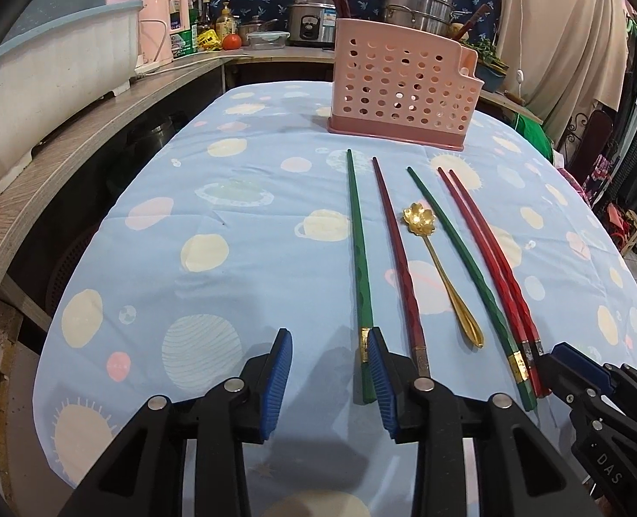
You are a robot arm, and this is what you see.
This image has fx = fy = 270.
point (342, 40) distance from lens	211 mm.
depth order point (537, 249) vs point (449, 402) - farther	Point (537, 249).
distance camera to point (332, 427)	108 mm.
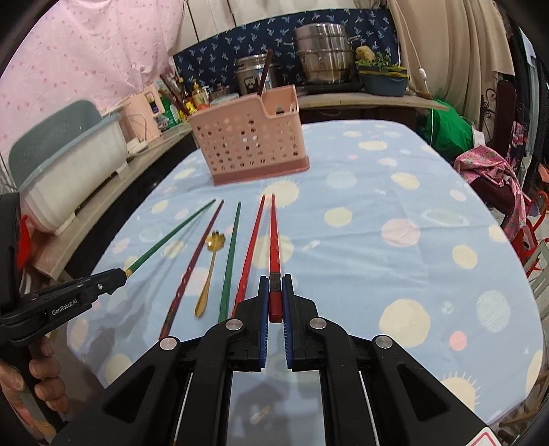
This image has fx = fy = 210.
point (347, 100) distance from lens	658 mm.
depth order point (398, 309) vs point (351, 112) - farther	Point (351, 112).
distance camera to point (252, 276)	222 mm.
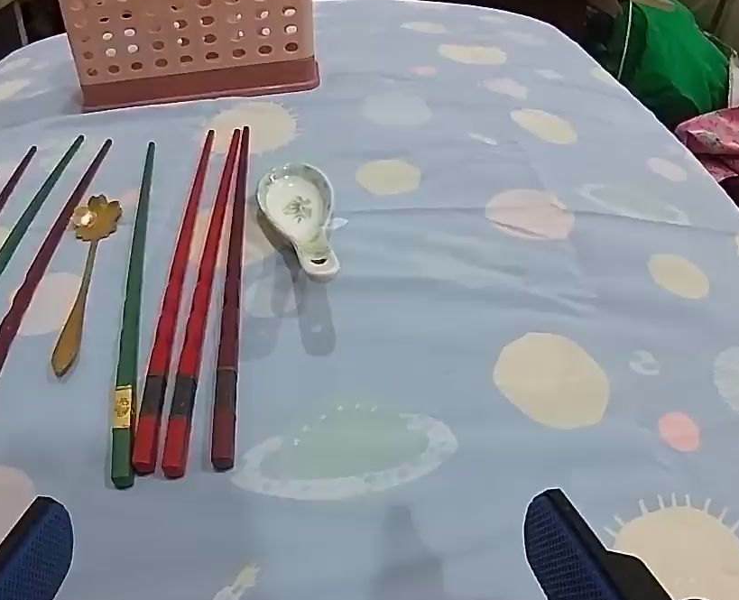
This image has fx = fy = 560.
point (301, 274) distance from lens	248 mm.
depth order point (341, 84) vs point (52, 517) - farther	Point (341, 84).
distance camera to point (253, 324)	226 mm.
